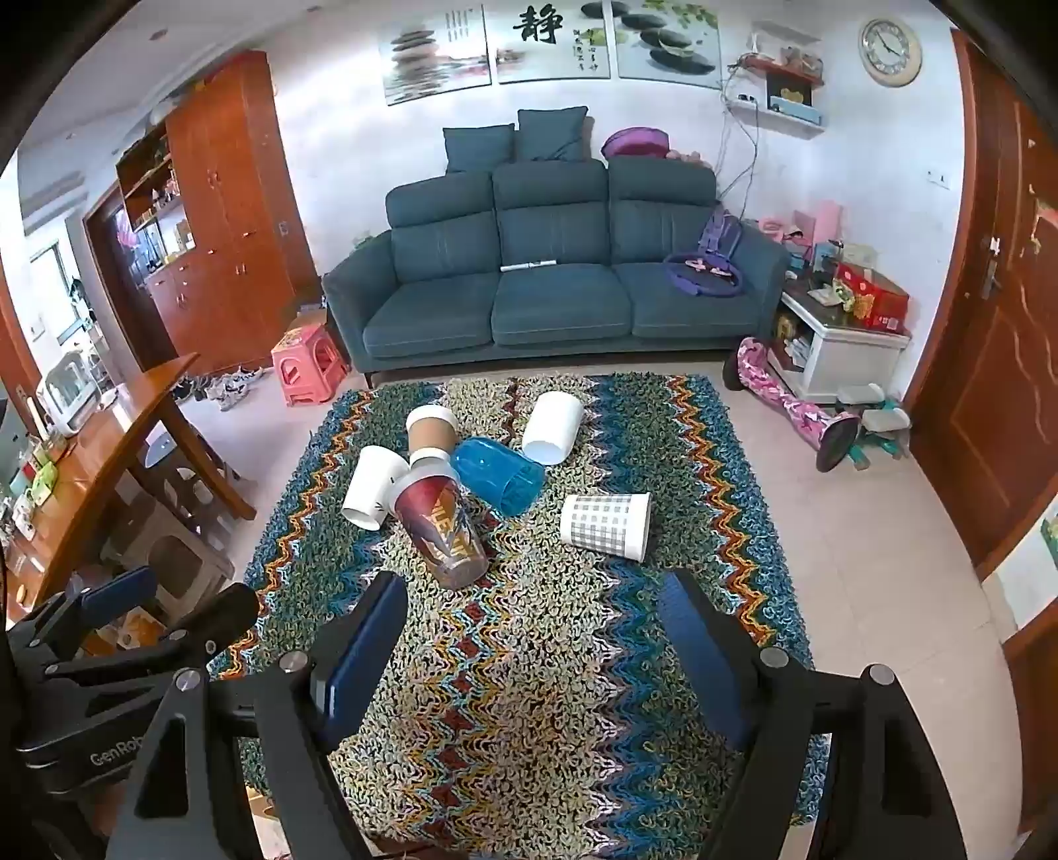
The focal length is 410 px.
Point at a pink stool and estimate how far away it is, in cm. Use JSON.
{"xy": [310, 368], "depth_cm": 176.9}
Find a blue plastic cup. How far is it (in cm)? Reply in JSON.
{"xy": [504, 479], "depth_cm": 43.2}
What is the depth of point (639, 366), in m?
1.624
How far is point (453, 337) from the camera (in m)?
1.580
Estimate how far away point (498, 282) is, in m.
1.794
